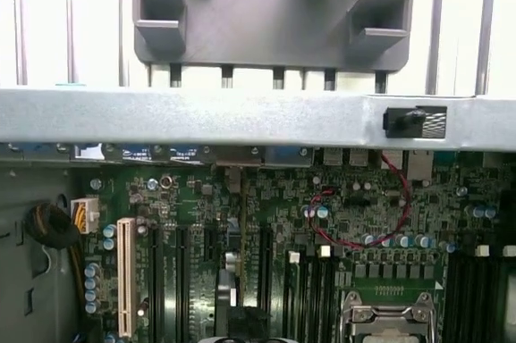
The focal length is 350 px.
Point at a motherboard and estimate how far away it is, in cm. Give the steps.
Location: (338, 245)
Opposite edges: (84, 249), (448, 266)
Span in the image = sqrt((448 - 84)**2 + (266 - 249)**2) = 364 px
Actual span ~ 27.5 cm
Depth = focal length * actual span / span in the image = 350 * 27.5 / 364 = 26.4 cm
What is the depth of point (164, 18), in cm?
25.4
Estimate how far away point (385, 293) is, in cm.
26.5
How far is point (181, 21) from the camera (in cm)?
25.4
